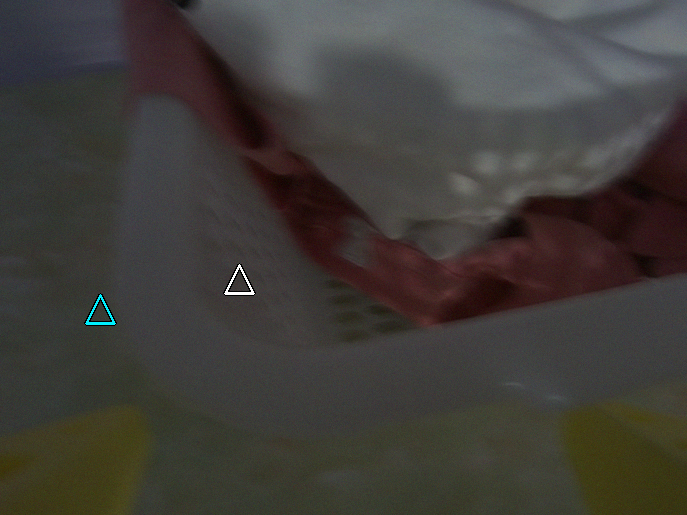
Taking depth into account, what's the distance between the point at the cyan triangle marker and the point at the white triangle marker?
129 mm
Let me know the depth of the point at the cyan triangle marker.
197 mm
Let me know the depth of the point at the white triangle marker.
106 mm
